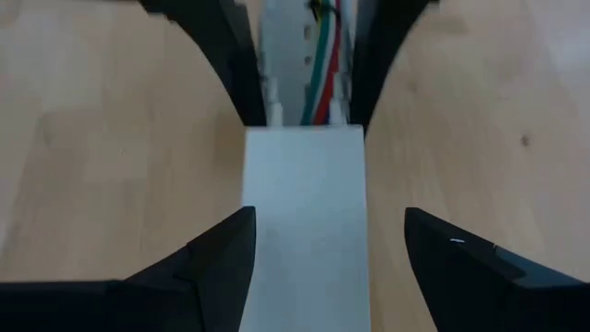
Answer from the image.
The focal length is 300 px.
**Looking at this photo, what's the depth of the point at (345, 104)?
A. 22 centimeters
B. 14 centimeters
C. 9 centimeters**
B.

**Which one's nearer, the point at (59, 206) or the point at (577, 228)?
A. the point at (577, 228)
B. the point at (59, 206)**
A.

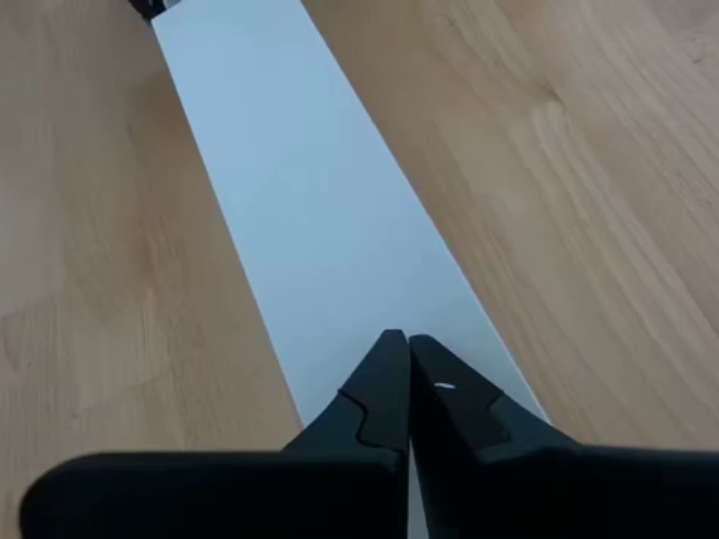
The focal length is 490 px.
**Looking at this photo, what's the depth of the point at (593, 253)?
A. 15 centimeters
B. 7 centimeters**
A.

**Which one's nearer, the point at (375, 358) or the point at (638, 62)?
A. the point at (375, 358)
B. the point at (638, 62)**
A.

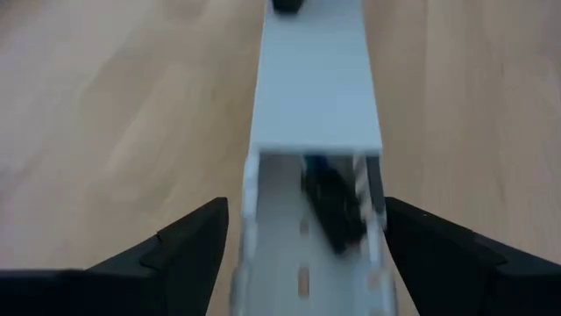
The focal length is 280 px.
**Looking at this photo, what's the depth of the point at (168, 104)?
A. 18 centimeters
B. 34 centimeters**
A.

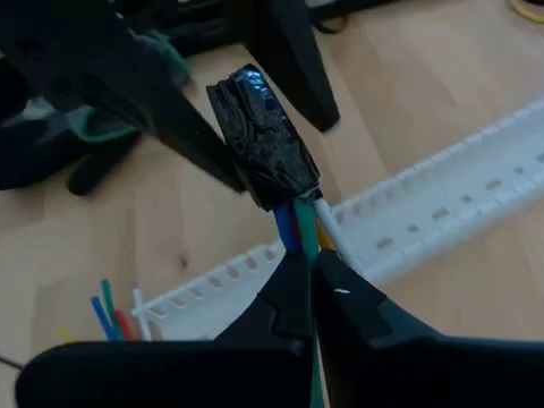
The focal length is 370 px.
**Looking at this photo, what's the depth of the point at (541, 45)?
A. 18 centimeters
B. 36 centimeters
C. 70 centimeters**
B.

